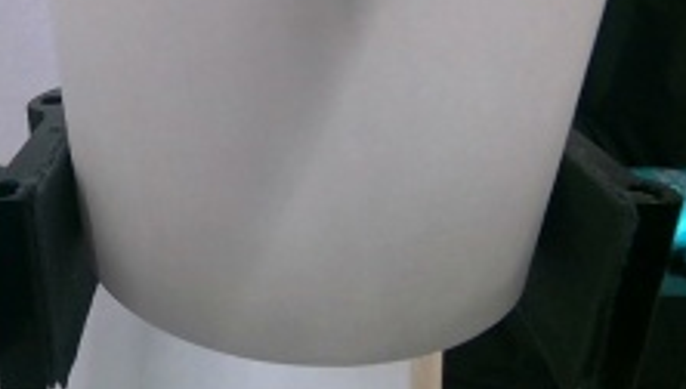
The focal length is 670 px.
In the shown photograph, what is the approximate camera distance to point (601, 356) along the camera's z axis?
0.250 feet

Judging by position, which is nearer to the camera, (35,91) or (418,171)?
(418,171)

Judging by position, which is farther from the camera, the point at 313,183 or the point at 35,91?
the point at 35,91

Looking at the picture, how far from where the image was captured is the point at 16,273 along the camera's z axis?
2.66 inches

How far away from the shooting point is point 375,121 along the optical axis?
0.184 feet

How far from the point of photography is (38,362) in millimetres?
72

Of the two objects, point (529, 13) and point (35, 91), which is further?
point (35, 91)

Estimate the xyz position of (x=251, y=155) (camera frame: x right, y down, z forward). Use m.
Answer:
(-0.008, -0.003, 0.058)

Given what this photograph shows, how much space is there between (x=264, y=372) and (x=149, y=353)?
33mm

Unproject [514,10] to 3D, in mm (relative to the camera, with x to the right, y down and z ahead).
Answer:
(14, -15, 56)

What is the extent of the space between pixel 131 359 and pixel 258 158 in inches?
5.53

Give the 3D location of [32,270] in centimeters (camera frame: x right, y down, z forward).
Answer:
(-3.3, 0.8, 6.8)

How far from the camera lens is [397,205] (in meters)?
0.061

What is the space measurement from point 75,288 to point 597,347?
58mm

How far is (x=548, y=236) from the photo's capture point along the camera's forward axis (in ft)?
0.268

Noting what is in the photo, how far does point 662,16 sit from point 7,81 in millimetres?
329

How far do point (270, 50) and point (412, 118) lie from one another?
0.043ft

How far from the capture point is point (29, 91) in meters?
0.164

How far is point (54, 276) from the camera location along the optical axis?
0.237ft

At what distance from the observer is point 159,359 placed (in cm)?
18.3
